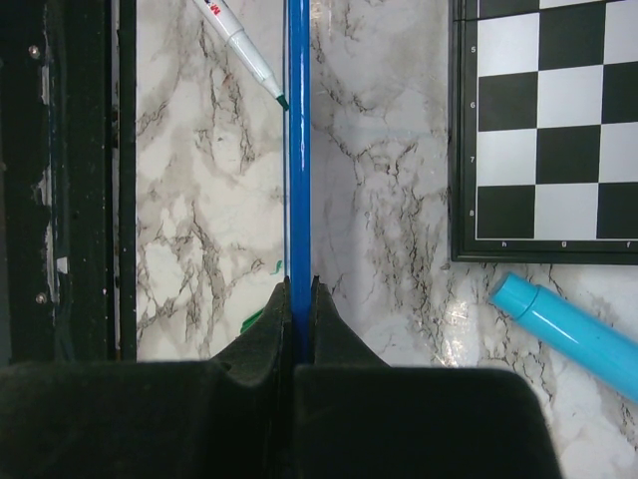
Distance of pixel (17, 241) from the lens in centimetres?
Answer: 39.8 cm.
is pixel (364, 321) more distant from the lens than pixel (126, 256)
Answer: No.
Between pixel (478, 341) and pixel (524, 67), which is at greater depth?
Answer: Pixel (478, 341).
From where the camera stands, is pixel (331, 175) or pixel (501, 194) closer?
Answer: Pixel (501, 194).
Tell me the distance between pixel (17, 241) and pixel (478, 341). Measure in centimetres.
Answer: 44.8 cm.
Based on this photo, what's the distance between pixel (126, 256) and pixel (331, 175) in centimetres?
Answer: 21.6 cm.
